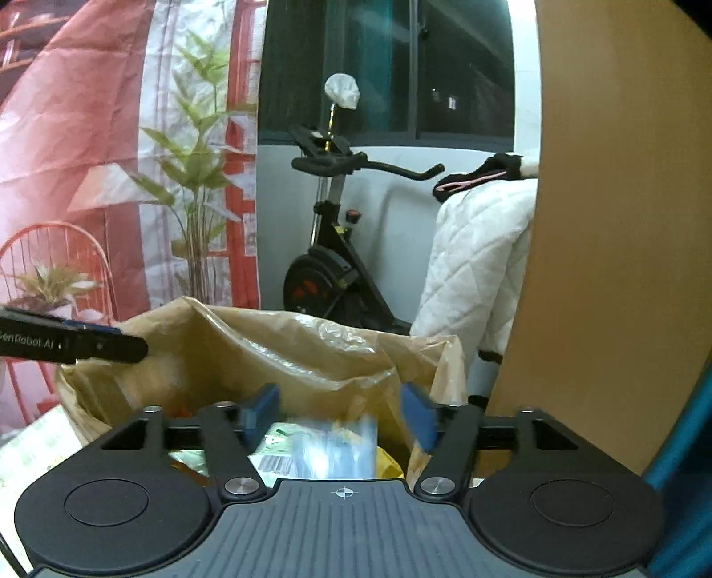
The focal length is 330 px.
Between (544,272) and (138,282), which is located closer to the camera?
(544,272)

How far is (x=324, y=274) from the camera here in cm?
127.8

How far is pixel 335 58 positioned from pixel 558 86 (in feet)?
5.503

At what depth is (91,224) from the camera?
0.747 m

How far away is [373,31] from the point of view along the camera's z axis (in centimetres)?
133.9

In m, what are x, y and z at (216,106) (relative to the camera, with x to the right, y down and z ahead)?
(-0.412, -0.661, 0.890)

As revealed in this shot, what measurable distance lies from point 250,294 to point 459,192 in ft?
2.679

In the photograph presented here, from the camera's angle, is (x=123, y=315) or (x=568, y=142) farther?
(x=123, y=315)

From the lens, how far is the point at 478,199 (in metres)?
0.653

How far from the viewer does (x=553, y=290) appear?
16.25 inches

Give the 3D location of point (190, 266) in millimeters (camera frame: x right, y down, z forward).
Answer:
(-509, -136, 1028)

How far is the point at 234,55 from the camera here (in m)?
0.847

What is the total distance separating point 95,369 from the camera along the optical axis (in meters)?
0.238

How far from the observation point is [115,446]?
0.063m

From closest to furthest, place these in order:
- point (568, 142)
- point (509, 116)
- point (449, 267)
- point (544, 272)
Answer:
point (568, 142) < point (544, 272) < point (449, 267) < point (509, 116)

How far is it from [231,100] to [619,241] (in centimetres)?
112.2

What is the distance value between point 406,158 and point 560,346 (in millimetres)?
1089

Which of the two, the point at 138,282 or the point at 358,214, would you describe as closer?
the point at 138,282

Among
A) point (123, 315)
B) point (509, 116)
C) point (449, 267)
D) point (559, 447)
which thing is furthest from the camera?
point (509, 116)

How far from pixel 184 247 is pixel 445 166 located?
97.6 cm

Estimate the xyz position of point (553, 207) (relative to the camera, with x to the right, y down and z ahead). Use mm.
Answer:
(294, -140, 383)

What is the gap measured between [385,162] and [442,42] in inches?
27.88

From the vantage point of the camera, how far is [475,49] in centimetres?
105.8
